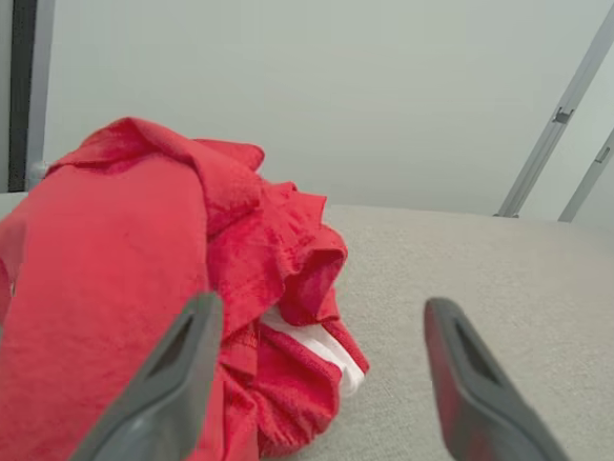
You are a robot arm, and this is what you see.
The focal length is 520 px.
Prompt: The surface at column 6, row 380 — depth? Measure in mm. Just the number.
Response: 158

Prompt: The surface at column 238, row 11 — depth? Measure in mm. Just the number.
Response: 733

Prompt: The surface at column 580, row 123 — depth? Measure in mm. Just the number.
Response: 1106

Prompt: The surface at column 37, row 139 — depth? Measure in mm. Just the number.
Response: 693

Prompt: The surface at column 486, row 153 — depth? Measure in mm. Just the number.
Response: 1141

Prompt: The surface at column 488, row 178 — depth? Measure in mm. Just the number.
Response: 1190

